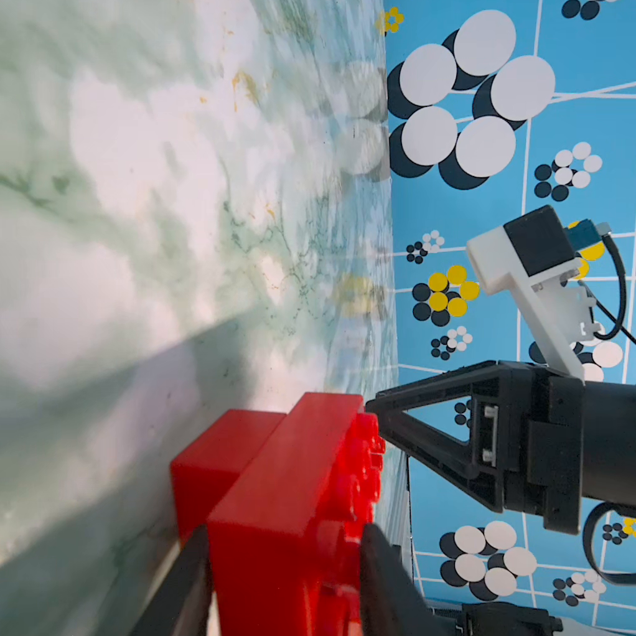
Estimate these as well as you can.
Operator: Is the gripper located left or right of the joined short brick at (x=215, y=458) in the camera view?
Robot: Right
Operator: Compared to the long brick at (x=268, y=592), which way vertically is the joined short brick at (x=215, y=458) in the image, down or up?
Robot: Up
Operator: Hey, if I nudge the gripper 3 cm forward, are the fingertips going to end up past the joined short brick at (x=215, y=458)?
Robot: Yes
